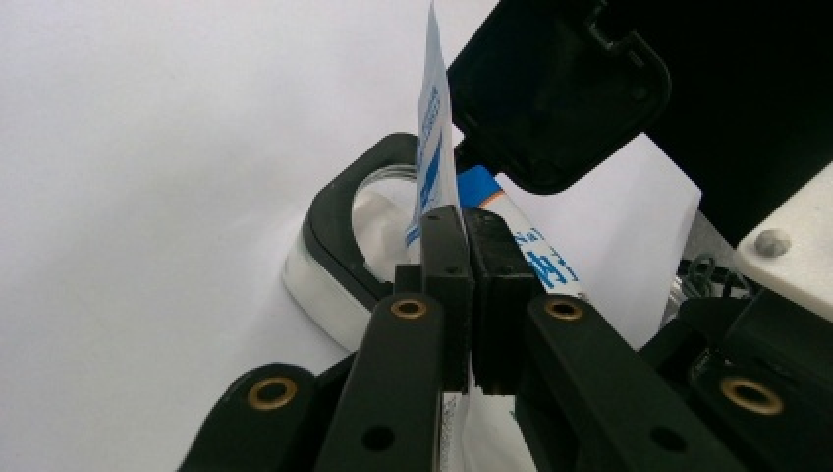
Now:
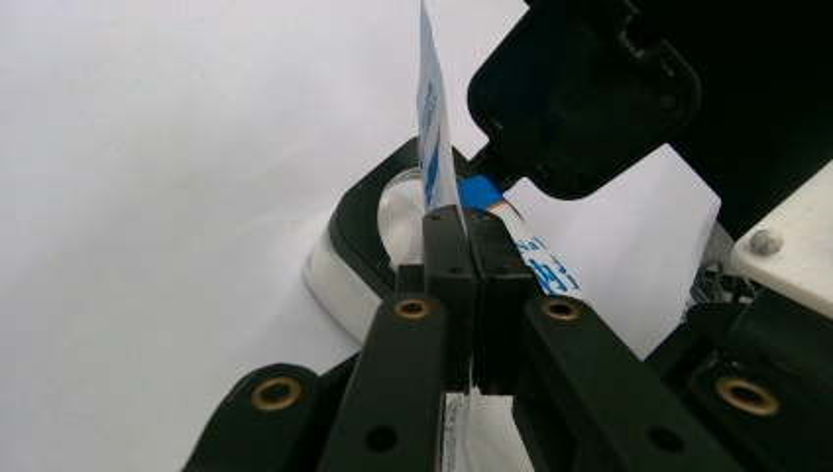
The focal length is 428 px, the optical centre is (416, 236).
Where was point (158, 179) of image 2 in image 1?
[128, 185]
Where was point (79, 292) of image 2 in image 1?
[46, 302]
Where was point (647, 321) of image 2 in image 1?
[635, 315]
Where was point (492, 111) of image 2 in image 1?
[467, 107]
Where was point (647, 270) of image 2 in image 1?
[630, 262]
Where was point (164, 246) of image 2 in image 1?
[136, 253]
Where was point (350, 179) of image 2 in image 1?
[324, 180]
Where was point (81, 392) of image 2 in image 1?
[50, 406]
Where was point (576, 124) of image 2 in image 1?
[550, 118]
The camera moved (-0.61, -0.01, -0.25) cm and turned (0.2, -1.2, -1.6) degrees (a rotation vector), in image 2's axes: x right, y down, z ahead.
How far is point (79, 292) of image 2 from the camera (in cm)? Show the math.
In image 1: (46, 302)
Lens distortion: small
Corrected for the turn = (46, 302) rotated by (-0.2, 1.2, 1.6) degrees = (60, 292)
Shift in x = 60 - 79 = -19 px
Pixels from centre = 60 - 416 = -356 px
Depth = (focal length * move right - pixels from centre * move ahead) / shift = (428 * (-0.61) - (-356) * (-0.25)) / (-19) = (-261.08 - 89) / (-19) = -350.08 / (-19) = 18.4 cm
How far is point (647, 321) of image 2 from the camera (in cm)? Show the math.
In image 1: (635, 315)
Lens distortion: small
Corrected for the turn = (635, 315) rotated by (-0.2, 1.2, 1.6) degrees = (644, 324)
Shift in x = 644 - 647 = -3 px, too small to triangulate
Estimated depth ≈ 32.0 cm
